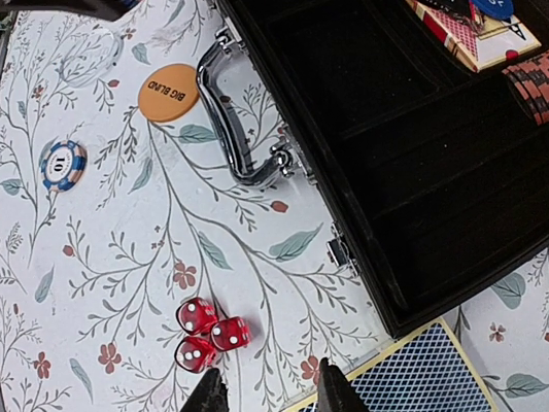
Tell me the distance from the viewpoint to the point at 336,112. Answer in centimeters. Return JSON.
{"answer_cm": 19.9}

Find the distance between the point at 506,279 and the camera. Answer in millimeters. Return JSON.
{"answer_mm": 163}

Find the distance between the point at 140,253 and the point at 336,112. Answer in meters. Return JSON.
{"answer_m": 0.144}

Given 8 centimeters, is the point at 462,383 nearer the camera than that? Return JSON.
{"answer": false}

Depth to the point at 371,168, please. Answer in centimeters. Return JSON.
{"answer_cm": 18.4}

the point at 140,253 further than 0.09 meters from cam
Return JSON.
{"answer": true}

